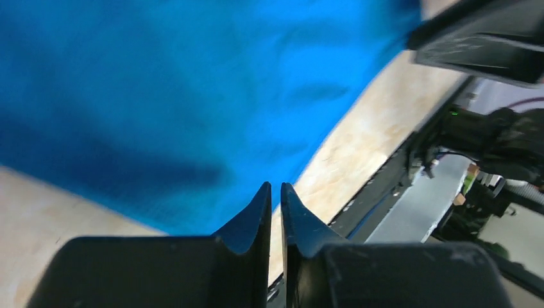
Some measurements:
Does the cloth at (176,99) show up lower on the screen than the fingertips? No.
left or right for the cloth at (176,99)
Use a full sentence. To grasp the cloth, the jaws have to slide left.
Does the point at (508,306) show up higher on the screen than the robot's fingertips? No.
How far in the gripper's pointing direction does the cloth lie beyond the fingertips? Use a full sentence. The axial distance from the jaws to the cloth is 19 millimeters.
